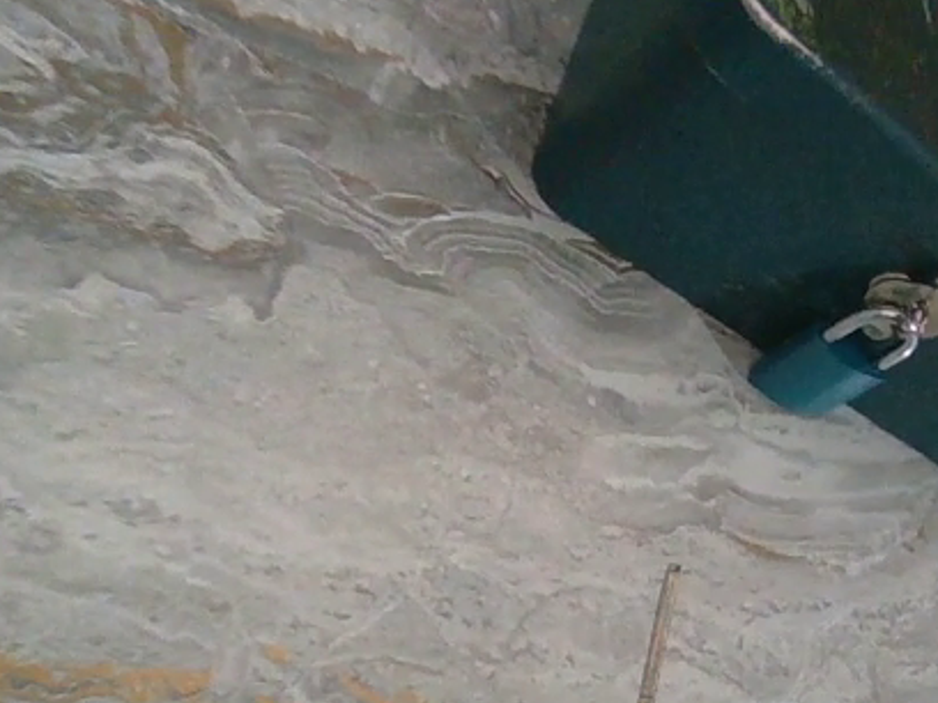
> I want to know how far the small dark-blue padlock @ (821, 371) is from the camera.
About 22.4 cm
